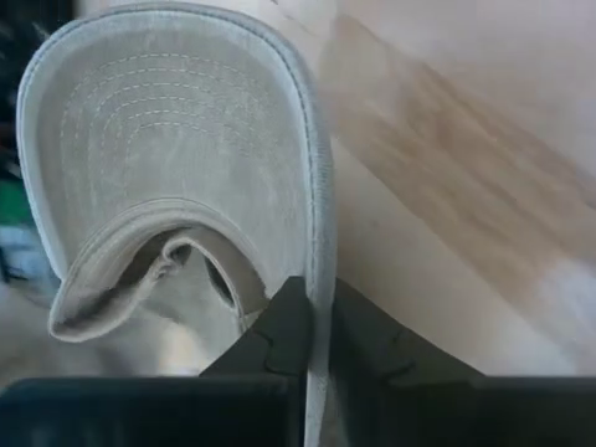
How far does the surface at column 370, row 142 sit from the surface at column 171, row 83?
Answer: 8.4 centimetres
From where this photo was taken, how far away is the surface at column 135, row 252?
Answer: 19.0 centimetres
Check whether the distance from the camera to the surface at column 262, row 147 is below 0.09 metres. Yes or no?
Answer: No
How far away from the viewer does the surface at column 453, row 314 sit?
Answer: 15.7 centimetres
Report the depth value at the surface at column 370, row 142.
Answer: 17.4 centimetres
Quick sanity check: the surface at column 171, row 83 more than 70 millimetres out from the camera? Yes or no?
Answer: Yes
